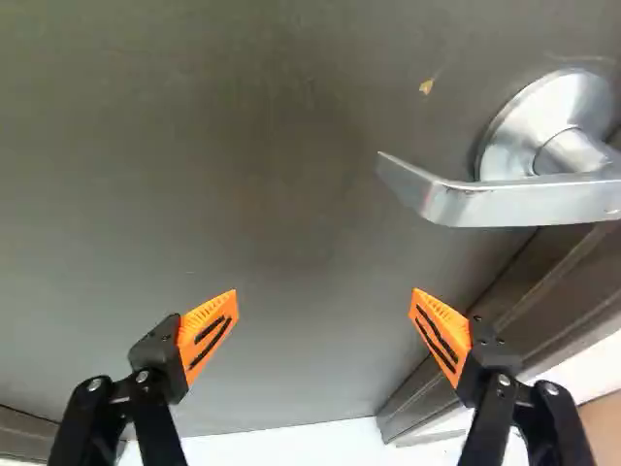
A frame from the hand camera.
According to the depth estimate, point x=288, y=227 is 19.0 cm from the camera.
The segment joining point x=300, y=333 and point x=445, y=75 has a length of 30.6 cm.
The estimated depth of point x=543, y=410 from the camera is 9.1 cm.
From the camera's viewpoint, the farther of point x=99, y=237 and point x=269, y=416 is point x=269, y=416.
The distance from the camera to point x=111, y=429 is 9.8 cm.
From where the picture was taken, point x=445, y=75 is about 12.8 cm away.
